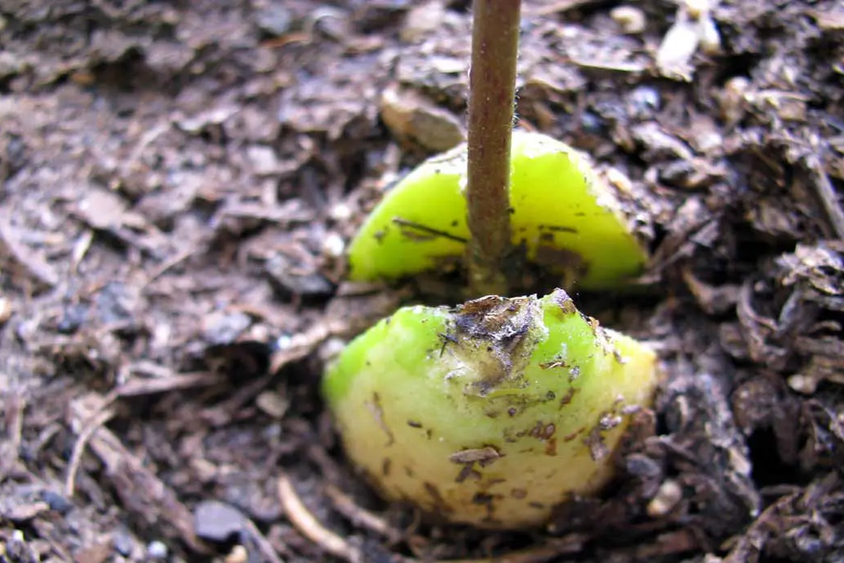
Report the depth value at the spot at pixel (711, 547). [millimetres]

Close to 117 millimetres.

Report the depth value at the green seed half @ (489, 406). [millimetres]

Close to 107 millimetres.

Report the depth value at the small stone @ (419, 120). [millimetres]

Close to 133 millimetres.

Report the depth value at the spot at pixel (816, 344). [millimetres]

Close to 114 millimetres.

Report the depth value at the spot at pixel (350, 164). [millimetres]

Close to 142 millimetres.

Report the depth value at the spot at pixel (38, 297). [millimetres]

Close to 129 millimetres.

